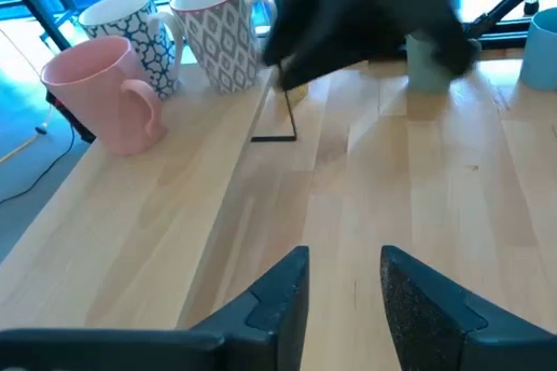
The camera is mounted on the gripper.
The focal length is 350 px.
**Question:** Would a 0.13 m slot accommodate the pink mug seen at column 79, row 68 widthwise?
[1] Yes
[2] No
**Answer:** 1

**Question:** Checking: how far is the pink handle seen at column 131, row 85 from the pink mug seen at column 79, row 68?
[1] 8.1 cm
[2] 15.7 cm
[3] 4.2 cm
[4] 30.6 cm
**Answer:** 1

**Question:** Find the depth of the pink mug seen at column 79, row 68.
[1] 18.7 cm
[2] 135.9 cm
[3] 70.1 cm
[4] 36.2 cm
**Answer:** 4

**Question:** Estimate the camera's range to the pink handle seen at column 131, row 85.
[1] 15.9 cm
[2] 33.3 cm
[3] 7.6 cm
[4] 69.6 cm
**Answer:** 2

